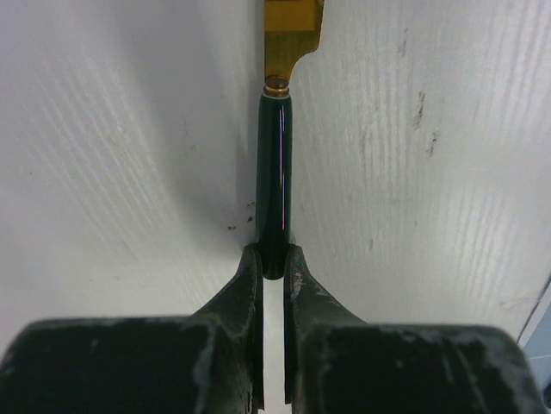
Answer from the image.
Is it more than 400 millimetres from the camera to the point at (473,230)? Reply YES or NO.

NO

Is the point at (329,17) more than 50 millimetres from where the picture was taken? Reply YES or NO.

YES

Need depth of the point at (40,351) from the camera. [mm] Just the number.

31

